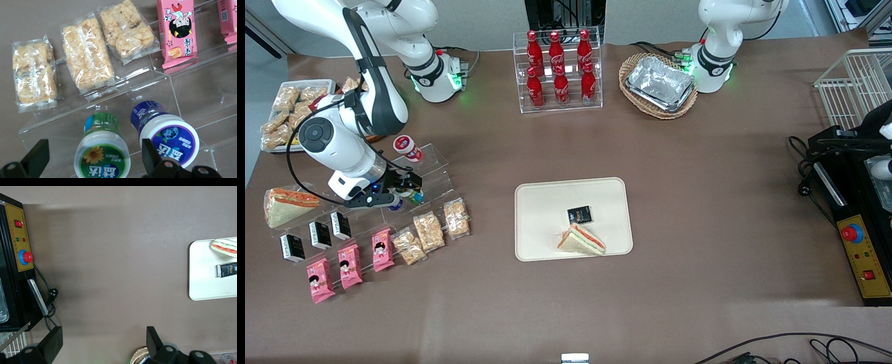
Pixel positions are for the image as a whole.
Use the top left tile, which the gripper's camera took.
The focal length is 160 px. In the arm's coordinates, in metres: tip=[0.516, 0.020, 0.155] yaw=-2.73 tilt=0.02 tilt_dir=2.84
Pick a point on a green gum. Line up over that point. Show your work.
Green gum: pixel (102, 150)
Where the gripper would land: (96, 140)
Error right in the picture ≈ 0.005 m
Error up in the picture ≈ -0.006 m
Picture right, in the arm's axes = (cos(yaw), sin(yaw)) = (cos(-2.73), sin(-2.73)) = (-0.916, -0.400)
Picture up, in the arm's axes = (-sin(yaw), cos(yaw)) = (0.400, -0.916)
Move = error right * picture right + error up * picture up = 0.005 * (-0.916, -0.400) + (-0.006) * (0.400, -0.916) = (-0.007, 0.003) m
Target = tip + move = (0.516, 0.020) + (-0.007, 0.003) = (0.509, 0.023) m
Length of the move = sqrt((-0.007)^2 + 0.003^2) = 0.008 m
Lined up before the move (within 0.02 m)? 0.008 < 0.02, so yes
